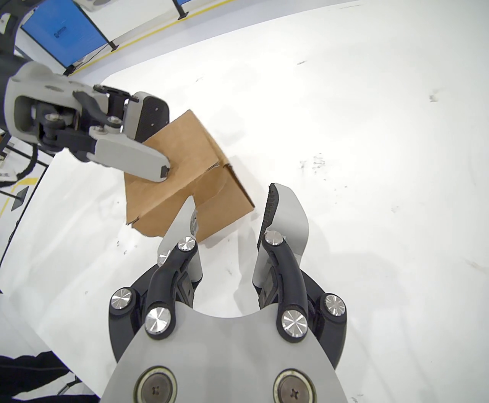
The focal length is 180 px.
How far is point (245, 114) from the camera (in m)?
0.24
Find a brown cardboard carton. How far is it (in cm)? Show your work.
Location: (201, 171)
Edges: (128, 223), (225, 156)
Size in pixels = √((225 − 128)² + (223 − 156)²) = 118 px
Real size ≈ 8.5 cm
Depth = focal length × real size / size in pixels = 180 × 8.5 / 118 = 13.0 cm
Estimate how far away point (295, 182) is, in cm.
18.1
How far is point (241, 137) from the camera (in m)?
0.23
